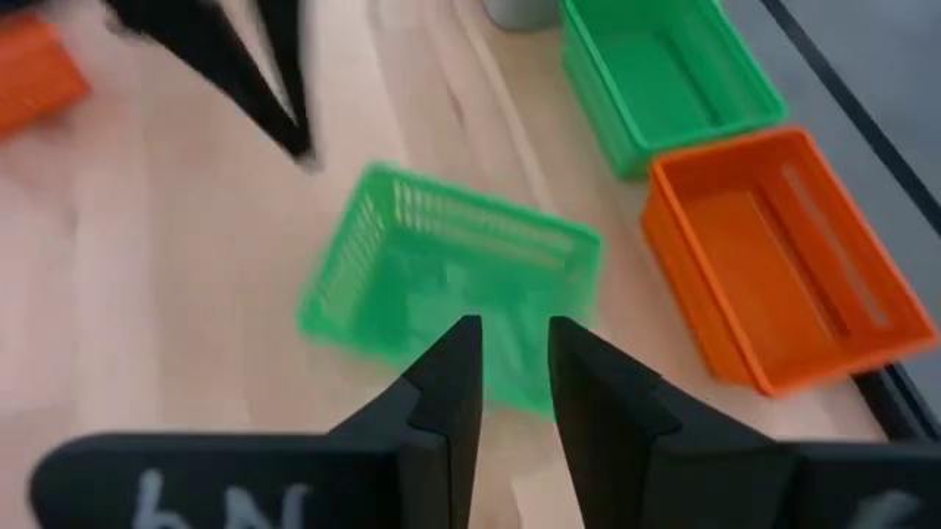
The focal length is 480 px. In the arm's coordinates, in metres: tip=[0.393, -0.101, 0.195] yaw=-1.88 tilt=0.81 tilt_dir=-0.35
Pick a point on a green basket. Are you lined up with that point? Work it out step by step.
Green basket: pixel (674, 88)
Where the gripper would land, going straight down: (474, 438)
Gap right in the image ≈ 0.165 m
Gap up in the image ≈ 0.270 m
Image right, in the arm's axes = (cos(yaw), sin(yaw)) = (cos(-1.88), sin(-1.88)) = (-0.304, -0.953)
Image up, in the arm's axes = (-sin(yaw), cos(yaw)) = (0.953, -0.304)
Move = gap right × image right + gap up × image up = 0.165 × (-0.304, -0.953) + 0.270 × (0.953, -0.304) = (0.207, -0.239) m
New position = tip + move = (0.393, -0.101) + (0.207, -0.239) = (0.600, -0.340) m
Length of the move = √(0.207² + (-0.239)²) = 0.316 m
Lined up (within 0.02 m)? 0.316 ≥ 0.02, so no
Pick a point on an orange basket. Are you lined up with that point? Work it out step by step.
Orange basket: pixel (804, 313)
Where the gripper would land, going straight down: (474, 438)
Gap right in the image ≈ 0.226 m
Gap up in the image ≈ 0.080 m
Image right, in the arm's axes = (cos(yaw), sin(yaw)) = (cos(-1.88), sin(-1.88)) = (-0.304, -0.953)
Image up, in the arm's axes = (-sin(yaw), cos(yaw)) = (0.953, -0.304)
Move = gap right × image right + gap up × image up = 0.226 × (-0.304, -0.953) + 0.080 × (0.953, -0.304) = (0.008, -0.240) m
New position = tip + move = (0.393, -0.101) + (0.008, -0.240) = (0.401, -0.341) m
Length of the move = √(0.008² + (-0.240)²) = 0.240 m
Lined up (within 0.02 m)? 0.240 ≥ 0.02, so no
